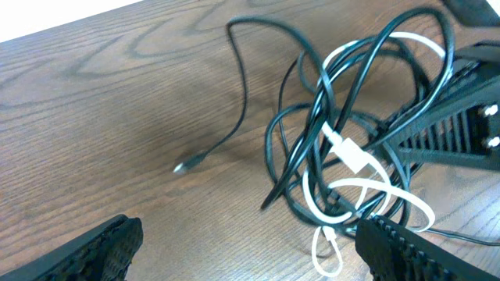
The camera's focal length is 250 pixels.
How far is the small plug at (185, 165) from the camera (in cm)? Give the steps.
True size ≈ 4.9 cm
Edge pixels: (174, 173), (205, 154)
Size in the image = √((205 - 174)² + (173 - 154)²) = 36 px
Depth = focal length · true size / size in the image = 250 · 4.9 / 36 = 34.0 cm
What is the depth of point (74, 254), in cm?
6.3
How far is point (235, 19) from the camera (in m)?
0.453
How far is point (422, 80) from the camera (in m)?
0.171
